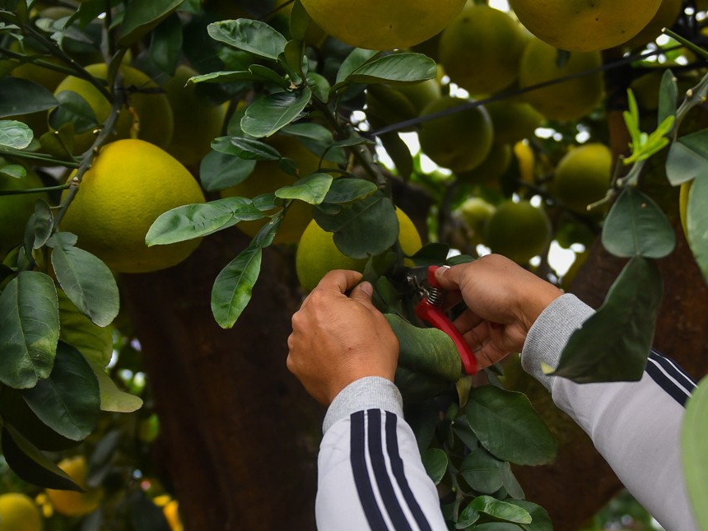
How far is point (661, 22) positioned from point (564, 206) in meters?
0.79

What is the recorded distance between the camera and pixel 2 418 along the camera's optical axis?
1.11 m

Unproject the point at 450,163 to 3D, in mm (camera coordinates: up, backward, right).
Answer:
(169, -1725, 163)

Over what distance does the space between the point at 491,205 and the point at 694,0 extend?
43.4 inches

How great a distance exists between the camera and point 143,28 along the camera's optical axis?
3.94 feet

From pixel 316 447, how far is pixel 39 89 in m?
0.77

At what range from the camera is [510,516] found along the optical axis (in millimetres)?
912

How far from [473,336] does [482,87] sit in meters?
0.53

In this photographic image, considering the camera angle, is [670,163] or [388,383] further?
[388,383]

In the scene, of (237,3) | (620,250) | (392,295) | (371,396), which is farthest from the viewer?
(237,3)

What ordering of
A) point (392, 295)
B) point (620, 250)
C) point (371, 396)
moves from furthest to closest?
1. point (392, 295)
2. point (371, 396)
3. point (620, 250)

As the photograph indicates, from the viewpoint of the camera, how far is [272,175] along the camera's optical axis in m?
1.24

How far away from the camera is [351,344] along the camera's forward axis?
981 mm

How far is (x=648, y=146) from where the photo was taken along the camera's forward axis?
0.73 meters

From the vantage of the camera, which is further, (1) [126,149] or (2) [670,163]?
(1) [126,149]

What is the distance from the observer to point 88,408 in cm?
106

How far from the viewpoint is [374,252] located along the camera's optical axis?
40.3 inches

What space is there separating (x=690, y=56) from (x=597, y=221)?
0.38 metres

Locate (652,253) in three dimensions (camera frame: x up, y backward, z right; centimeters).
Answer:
(1, -72, 21)

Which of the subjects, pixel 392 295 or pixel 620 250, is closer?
pixel 620 250

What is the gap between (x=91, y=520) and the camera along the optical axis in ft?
7.62

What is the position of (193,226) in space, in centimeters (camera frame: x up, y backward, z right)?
(3, -96, -14)

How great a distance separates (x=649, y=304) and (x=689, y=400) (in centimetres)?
10
